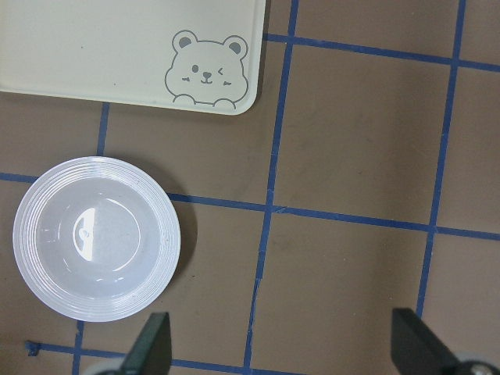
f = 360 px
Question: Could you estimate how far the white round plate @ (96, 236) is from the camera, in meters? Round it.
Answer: about 0.51 meters

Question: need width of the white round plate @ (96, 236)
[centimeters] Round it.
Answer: about 22 centimeters

